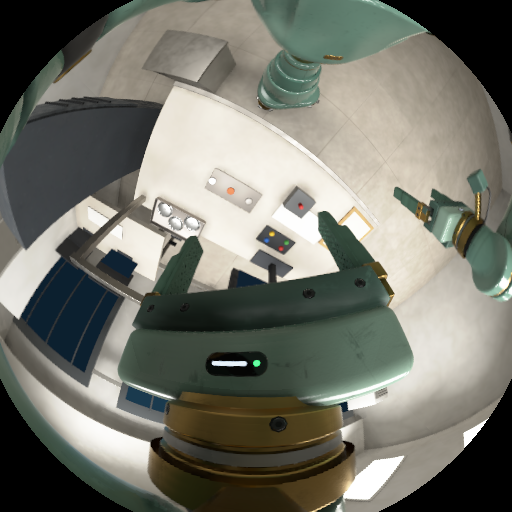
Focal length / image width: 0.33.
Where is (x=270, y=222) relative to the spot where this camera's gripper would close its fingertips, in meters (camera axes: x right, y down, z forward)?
(0.076, -0.154, 0.733)

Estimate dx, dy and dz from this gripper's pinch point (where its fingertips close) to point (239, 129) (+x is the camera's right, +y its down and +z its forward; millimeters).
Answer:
(-71, -515, 435)

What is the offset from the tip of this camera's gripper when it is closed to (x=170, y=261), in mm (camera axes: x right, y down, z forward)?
(-68, 26, -28)

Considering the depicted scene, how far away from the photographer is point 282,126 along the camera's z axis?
118.2cm

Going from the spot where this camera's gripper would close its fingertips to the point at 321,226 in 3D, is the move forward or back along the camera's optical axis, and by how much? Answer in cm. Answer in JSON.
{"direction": "back", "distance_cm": 1.9}

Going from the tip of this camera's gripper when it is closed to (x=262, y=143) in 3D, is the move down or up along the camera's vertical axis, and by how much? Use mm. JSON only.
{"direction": "up", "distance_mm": 462}

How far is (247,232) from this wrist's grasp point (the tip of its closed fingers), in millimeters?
789

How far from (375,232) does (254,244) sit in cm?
176.4

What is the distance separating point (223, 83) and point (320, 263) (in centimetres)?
168.6

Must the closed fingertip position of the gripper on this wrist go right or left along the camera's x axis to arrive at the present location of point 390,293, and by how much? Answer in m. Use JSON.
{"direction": "right", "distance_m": 0.062}

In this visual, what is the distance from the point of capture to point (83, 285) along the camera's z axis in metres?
1.297

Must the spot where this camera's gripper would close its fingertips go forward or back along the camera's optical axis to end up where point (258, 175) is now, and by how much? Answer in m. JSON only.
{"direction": "forward", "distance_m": 0.573}

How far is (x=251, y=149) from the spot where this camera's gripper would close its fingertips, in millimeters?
664

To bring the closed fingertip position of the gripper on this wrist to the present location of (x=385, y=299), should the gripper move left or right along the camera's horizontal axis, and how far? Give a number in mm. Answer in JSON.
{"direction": "right", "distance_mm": 45}

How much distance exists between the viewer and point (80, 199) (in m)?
0.530

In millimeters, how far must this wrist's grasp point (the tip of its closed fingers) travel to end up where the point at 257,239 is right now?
792

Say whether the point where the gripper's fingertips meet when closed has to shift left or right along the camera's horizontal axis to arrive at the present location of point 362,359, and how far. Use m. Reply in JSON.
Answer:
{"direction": "right", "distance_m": 0.028}

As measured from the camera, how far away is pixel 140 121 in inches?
25.37

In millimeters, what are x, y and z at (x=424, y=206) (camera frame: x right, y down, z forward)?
(244, -72, 154)

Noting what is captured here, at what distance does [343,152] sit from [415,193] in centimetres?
118.7
